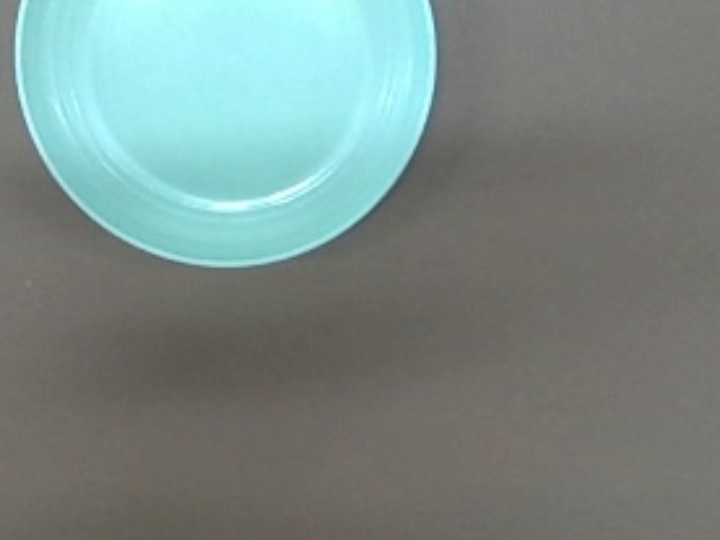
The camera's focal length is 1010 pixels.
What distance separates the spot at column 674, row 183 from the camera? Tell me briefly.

Maybe 523 millimetres.

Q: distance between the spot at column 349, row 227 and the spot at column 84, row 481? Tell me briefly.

Looks like 203 millimetres.

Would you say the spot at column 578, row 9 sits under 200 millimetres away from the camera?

No

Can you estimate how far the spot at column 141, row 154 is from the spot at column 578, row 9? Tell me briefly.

Estimated: 223 millimetres.

